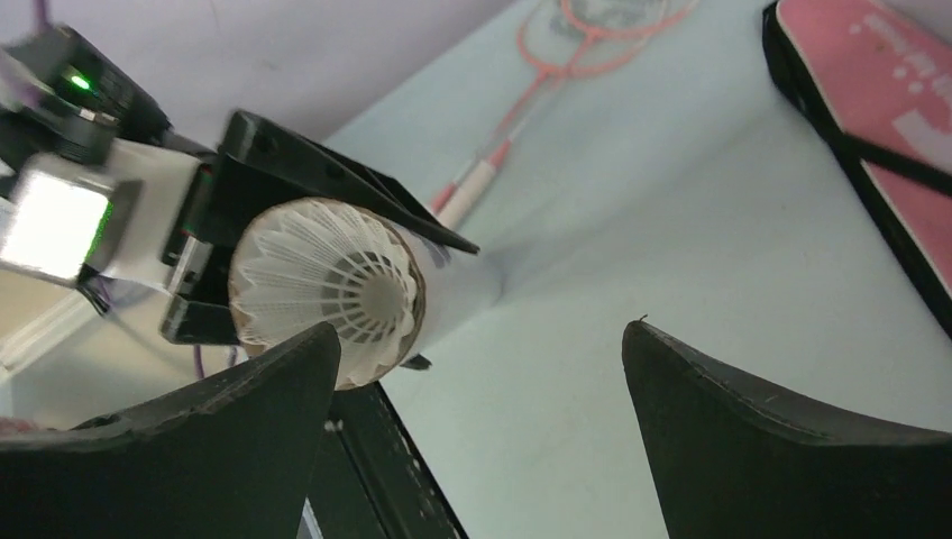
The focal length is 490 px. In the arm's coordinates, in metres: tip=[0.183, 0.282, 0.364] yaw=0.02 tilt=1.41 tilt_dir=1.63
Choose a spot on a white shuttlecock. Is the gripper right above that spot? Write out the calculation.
White shuttlecock: at (322, 263)
Spot straight below the gripper: (591, 470)
Error right in the picture: about -0.058 m
Error up in the picture: about 0.032 m
Picture right, in the arm's axes = (cos(yaw), sin(yaw)) = (cos(0.02), sin(0.02)) = (1.000, 0.020)
Picture up, in the arm's axes = (-sin(yaw), cos(yaw)) = (-0.020, 1.000)
Move = error right * picture right + error up * picture up = -0.058 * (1.000, 0.020) + 0.032 * (-0.020, 1.000) = (-0.059, 0.031) m
New position = tip + move = (0.183, 0.282) + (-0.059, 0.031) = (0.124, 0.313) m
Length of the move = sqrt((-0.059)^2 + 0.031^2) = 0.067 m
Lined up (within 0.02 m)? 0.067 >= 0.02, so no
